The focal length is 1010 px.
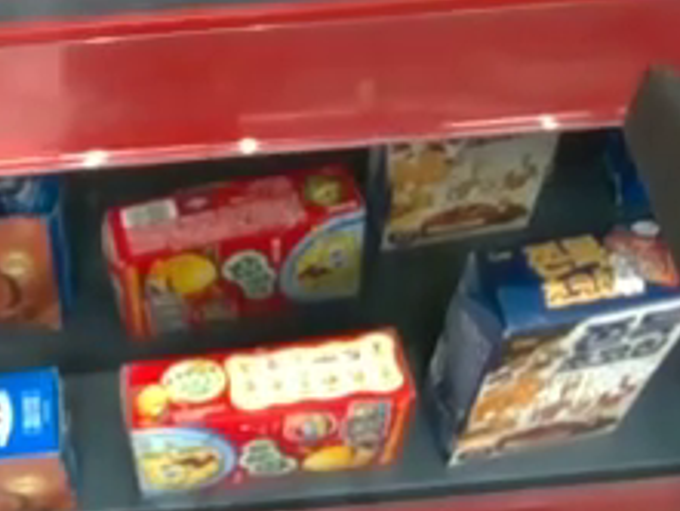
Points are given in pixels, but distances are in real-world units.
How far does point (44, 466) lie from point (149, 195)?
0.172 meters

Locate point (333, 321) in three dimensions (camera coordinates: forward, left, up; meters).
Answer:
(0.654, 0.007, -0.040)

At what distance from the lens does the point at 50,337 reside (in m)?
0.635

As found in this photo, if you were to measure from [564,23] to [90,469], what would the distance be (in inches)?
16.88

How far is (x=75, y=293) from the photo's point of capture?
0.647 meters

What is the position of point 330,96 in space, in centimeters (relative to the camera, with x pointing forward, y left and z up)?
(24.9, 0.3, 3.9)

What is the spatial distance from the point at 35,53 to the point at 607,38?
13.9cm

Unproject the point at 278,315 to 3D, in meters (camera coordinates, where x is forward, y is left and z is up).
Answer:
(0.654, 0.042, -0.036)

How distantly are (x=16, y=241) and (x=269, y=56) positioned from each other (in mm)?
393

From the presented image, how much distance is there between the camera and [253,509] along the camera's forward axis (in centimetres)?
59.2

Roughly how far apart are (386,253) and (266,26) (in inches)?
17.65

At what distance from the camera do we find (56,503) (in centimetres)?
57.0

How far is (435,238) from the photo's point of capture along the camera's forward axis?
0.671m

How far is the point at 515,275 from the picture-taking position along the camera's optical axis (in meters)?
0.511

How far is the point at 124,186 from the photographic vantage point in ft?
1.992

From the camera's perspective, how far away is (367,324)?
0.651 meters

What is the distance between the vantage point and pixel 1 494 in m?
0.554
